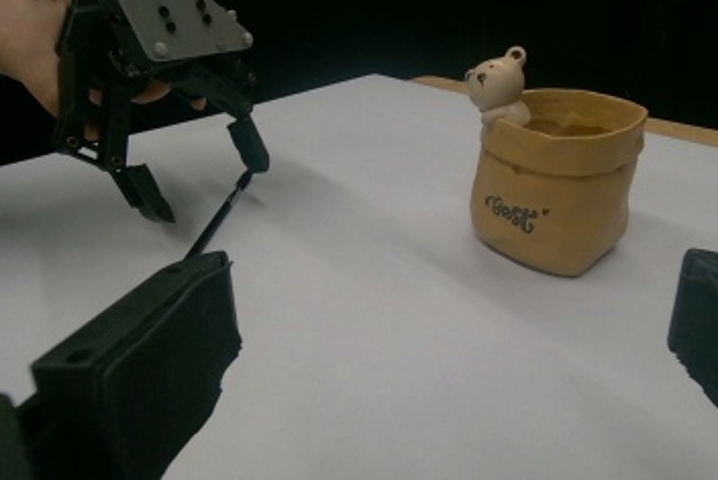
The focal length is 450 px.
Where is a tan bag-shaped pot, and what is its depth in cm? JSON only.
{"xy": [557, 164], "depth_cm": 19.8}
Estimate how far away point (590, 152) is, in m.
0.191
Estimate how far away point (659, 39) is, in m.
1.407
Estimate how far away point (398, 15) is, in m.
1.141
